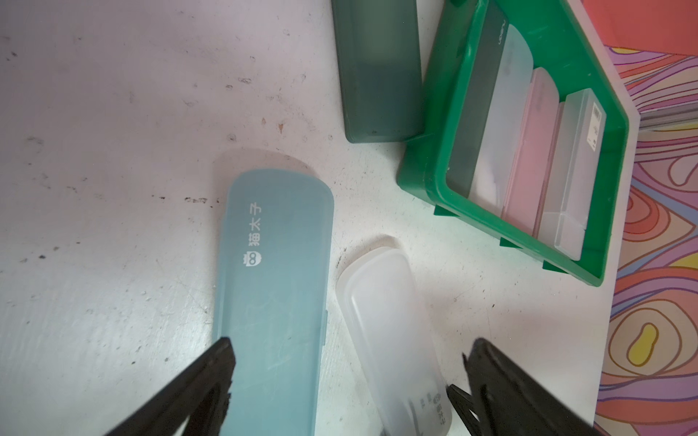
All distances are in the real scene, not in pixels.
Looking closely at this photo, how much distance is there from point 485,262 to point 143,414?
33.5cm

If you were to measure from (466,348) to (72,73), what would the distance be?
0.40 metres

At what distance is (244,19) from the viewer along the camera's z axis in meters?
0.16

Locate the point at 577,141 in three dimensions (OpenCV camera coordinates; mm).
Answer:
(300, -90, 321)

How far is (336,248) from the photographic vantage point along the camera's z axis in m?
0.21

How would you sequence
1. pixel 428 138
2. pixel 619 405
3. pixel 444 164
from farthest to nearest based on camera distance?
1. pixel 619 405
2. pixel 428 138
3. pixel 444 164

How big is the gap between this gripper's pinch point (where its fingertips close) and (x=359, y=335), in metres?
0.14

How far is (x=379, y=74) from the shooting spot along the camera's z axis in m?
0.19

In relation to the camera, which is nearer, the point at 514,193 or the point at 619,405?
the point at 514,193

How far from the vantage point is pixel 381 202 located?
227mm

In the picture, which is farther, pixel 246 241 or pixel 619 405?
pixel 619 405

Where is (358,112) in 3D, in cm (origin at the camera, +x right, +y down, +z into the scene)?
(0.6, -7.3, 18.8)

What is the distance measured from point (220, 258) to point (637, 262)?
892mm

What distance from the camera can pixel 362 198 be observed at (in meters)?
0.22

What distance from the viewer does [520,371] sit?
7.4 cm

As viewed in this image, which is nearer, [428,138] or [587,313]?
[428,138]

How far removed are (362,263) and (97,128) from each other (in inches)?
7.54

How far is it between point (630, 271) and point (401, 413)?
721mm

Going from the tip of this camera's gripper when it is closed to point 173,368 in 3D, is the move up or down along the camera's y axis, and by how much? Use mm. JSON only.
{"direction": "down", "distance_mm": 42}

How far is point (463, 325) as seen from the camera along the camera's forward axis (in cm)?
29.6

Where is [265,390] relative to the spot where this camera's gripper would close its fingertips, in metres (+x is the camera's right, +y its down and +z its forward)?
(-0.059, 0.064, 0.074)

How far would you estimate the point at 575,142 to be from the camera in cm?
32.3

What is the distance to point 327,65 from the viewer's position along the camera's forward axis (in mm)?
195

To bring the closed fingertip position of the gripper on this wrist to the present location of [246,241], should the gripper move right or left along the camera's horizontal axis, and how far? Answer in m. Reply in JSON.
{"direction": "left", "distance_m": 0.066}

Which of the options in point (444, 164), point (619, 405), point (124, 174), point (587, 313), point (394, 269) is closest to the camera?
point (124, 174)

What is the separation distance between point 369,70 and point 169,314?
0.21 meters

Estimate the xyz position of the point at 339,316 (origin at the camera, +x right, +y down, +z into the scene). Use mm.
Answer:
(-9, 83, 212)
